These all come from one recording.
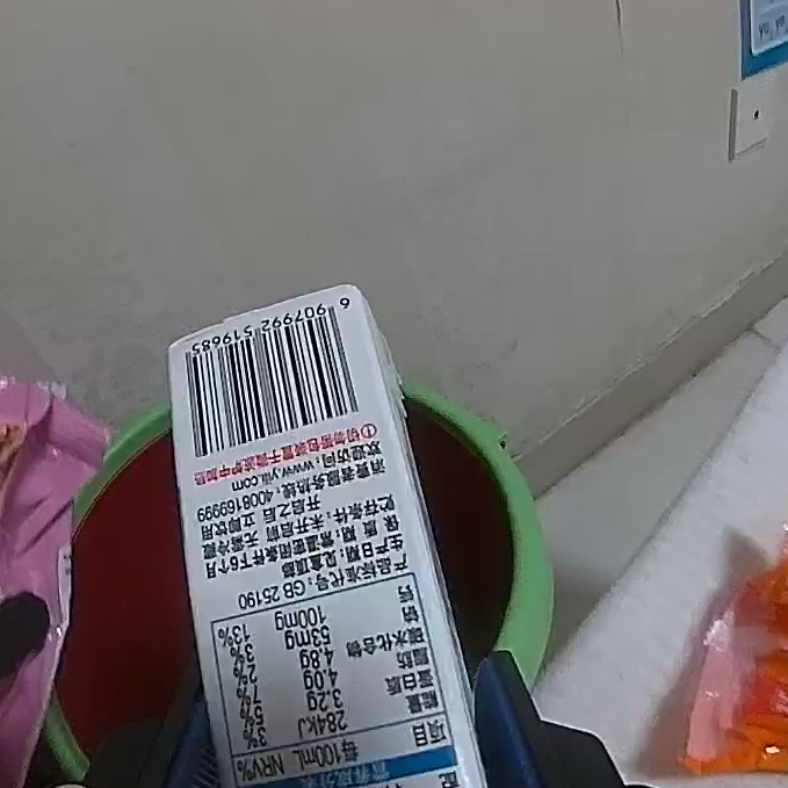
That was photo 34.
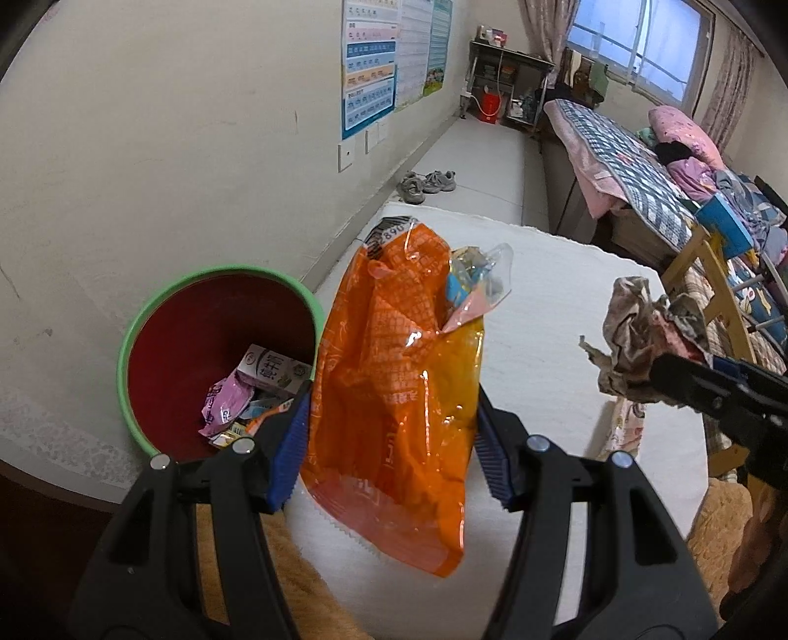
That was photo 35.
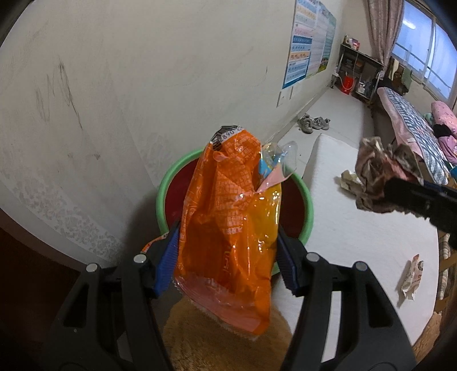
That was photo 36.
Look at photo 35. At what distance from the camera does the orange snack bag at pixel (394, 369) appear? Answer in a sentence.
Relative to the camera, the orange snack bag at pixel (394, 369) sits at a depth of 8.7 centimeters.
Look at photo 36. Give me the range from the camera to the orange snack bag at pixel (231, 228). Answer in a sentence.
The orange snack bag at pixel (231, 228) sits 8.5 centimeters from the camera.
